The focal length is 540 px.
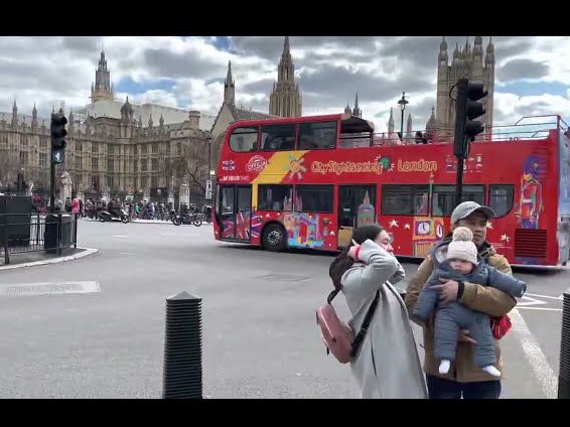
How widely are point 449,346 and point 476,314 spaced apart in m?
0.24

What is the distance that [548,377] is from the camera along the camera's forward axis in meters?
5.22

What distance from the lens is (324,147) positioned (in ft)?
51.4

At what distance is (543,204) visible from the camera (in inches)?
490

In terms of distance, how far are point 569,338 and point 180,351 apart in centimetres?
295

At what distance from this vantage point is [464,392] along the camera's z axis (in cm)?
303

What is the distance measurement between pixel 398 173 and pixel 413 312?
460 inches

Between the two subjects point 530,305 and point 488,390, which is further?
point 530,305

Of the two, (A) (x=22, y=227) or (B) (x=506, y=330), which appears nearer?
(B) (x=506, y=330)

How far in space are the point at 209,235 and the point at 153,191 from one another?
184 feet

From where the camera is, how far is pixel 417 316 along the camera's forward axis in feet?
9.84

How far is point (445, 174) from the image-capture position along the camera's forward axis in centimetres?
1374

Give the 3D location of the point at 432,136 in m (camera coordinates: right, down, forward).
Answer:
(3.90, -2.03, 14.32)

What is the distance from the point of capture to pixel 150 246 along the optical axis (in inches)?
716

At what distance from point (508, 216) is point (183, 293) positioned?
10.9 meters

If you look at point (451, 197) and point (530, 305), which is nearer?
point (530, 305)

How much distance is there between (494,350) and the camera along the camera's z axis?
298 cm

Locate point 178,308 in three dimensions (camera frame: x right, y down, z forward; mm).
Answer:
(-704, 631, 3598)

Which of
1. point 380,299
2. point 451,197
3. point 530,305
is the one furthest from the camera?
point 451,197

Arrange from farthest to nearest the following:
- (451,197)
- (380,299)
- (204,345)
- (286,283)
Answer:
(451,197) > (286,283) > (204,345) > (380,299)

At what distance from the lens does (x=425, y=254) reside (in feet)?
46.6

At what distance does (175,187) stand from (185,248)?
62803 mm

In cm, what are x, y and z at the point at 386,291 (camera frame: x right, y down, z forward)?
(55, 43, 295)
